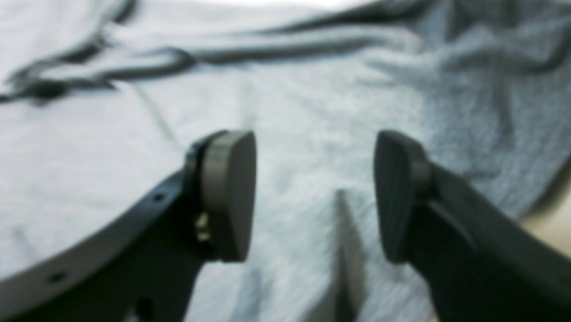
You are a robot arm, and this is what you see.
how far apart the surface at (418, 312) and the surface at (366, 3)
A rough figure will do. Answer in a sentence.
The estimated distance from the surface at (366, 3) to the surface at (418, 312) is 21 centimeters.
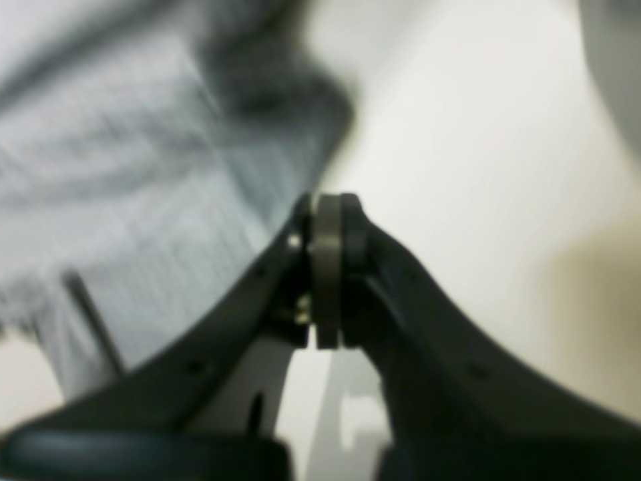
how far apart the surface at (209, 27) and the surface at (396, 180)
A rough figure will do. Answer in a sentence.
The estimated distance from the surface at (396, 180) to the surface at (209, 27) is 16 centimeters.
